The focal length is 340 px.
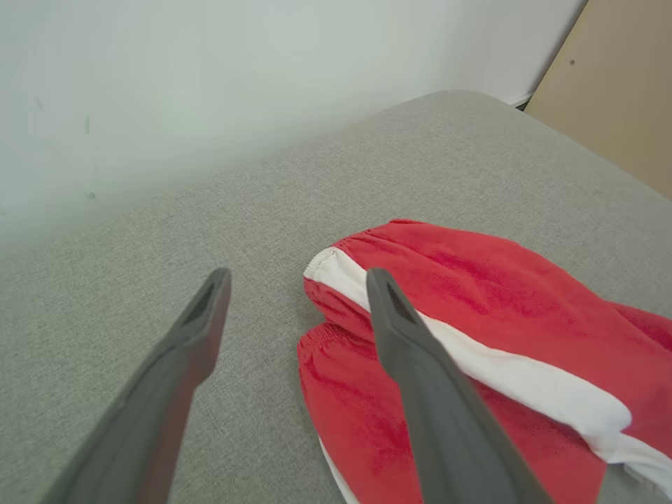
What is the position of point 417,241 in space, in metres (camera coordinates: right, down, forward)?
(0.048, -0.006, 0.210)

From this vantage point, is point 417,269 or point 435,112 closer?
point 417,269

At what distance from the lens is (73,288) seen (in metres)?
0.21

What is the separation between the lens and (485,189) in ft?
1.20

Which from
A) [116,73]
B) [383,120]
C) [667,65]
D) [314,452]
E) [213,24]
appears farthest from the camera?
[667,65]

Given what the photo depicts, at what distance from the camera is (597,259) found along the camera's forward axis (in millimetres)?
326

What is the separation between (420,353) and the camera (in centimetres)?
7.5

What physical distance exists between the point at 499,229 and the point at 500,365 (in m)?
0.19

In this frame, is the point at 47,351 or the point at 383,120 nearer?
the point at 47,351

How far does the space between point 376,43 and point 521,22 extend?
0.51 metres

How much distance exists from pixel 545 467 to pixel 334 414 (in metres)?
0.10

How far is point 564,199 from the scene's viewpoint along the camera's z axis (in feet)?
1.25

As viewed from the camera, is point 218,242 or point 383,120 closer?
point 218,242

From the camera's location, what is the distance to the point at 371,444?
0.17 meters

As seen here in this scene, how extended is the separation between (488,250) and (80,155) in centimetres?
40.7

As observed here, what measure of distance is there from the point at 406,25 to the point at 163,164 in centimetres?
44.7

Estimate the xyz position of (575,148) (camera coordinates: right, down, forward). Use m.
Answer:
(0.314, -0.136, 0.474)

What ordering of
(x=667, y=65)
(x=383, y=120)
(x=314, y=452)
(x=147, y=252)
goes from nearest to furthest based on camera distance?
(x=314, y=452) → (x=147, y=252) → (x=383, y=120) → (x=667, y=65)

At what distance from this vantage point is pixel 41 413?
0.538ft

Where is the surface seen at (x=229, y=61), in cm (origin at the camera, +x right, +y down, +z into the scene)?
(-12.8, -22.9, 38.9)

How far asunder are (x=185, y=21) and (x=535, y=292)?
393 millimetres

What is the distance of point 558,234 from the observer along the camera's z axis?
0.34 metres

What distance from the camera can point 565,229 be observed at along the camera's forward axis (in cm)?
34.6
